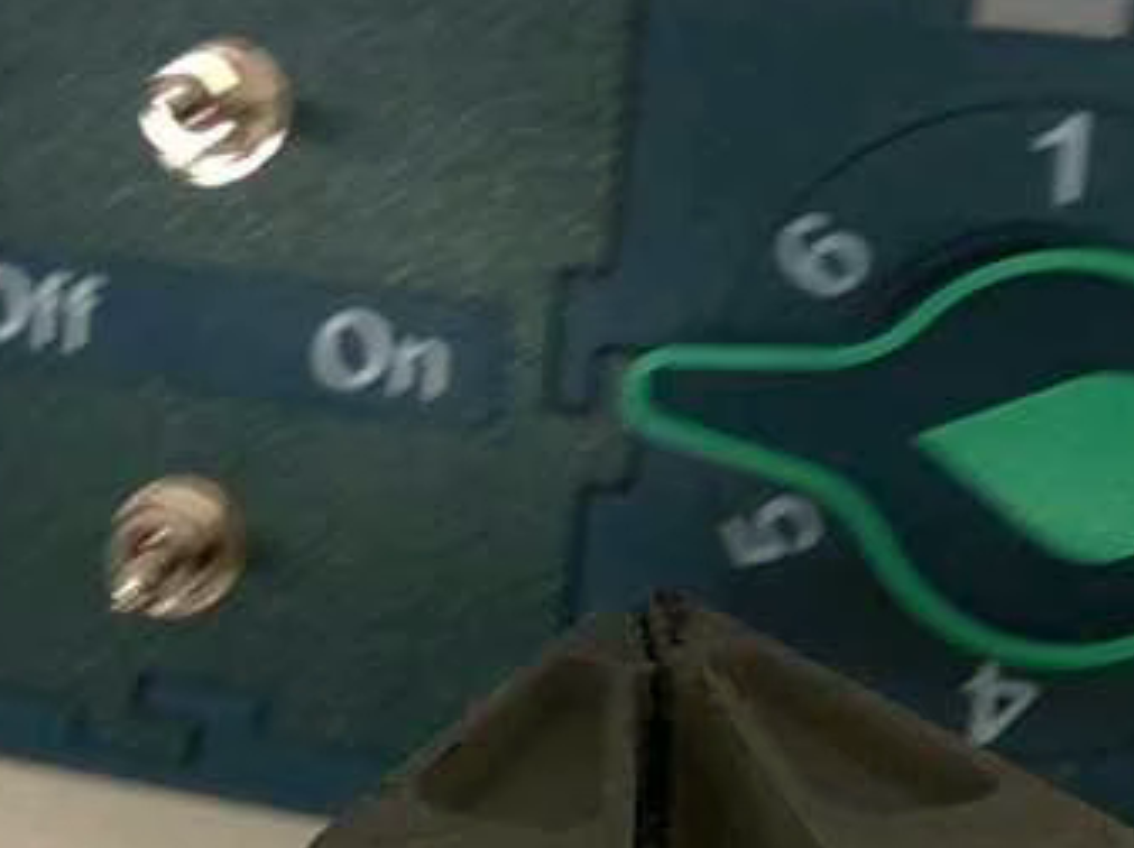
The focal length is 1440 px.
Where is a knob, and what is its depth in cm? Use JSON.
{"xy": [1065, 459], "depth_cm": 13.9}
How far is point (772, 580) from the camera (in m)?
0.17
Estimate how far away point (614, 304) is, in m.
0.17
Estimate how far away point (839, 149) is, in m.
0.16
